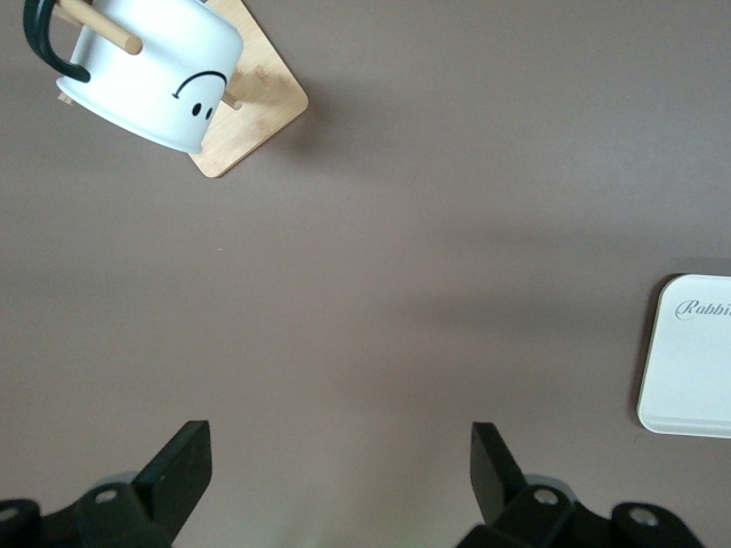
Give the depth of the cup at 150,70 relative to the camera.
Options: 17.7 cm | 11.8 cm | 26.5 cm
26.5 cm
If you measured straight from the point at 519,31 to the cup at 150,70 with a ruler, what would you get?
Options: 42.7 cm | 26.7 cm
42.7 cm
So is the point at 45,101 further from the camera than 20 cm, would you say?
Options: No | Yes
Yes
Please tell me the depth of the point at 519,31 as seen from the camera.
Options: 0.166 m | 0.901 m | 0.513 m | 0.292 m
0.513 m
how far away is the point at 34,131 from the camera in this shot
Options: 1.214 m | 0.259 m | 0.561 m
0.561 m
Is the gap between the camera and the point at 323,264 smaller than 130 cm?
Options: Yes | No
Yes
